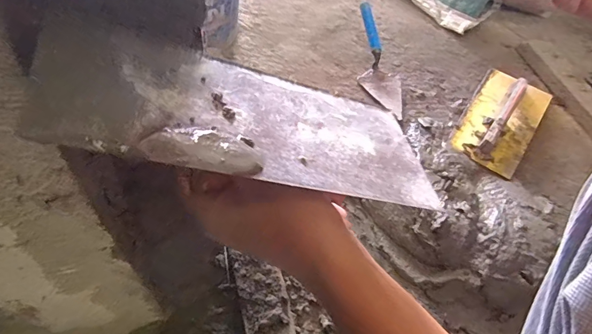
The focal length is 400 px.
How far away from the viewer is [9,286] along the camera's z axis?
0.398 m

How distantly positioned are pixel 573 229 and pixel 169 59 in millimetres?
373

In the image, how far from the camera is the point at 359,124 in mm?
279

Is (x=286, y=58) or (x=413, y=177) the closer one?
(x=413, y=177)

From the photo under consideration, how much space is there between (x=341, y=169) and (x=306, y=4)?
102.0 cm

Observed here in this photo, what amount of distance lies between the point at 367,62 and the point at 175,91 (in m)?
0.872

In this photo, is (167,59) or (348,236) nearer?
(167,59)

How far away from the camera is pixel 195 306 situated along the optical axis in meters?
0.603

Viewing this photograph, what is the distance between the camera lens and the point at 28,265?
14.66 inches

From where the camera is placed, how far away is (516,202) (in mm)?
758

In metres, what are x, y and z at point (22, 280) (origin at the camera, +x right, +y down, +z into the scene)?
(-0.277, 0.114, 0.392)

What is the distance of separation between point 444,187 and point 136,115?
68.1 cm

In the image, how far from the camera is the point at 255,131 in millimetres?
214

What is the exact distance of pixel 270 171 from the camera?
0.656ft

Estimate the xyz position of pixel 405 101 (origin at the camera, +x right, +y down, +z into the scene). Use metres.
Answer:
(0.258, -0.153, 0.946)

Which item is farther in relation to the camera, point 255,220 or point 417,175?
point 417,175

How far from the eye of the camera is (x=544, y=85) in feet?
3.380

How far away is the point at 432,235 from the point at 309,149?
537mm

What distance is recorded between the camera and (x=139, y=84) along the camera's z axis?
192 mm

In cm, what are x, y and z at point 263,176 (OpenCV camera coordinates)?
(-1.6, 0.5, 19.5)

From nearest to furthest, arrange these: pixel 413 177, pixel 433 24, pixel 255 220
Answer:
1. pixel 255 220
2. pixel 413 177
3. pixel 433 24

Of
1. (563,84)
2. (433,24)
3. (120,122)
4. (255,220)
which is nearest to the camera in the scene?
(120,122)

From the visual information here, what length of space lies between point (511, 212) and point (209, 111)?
2.280 feet
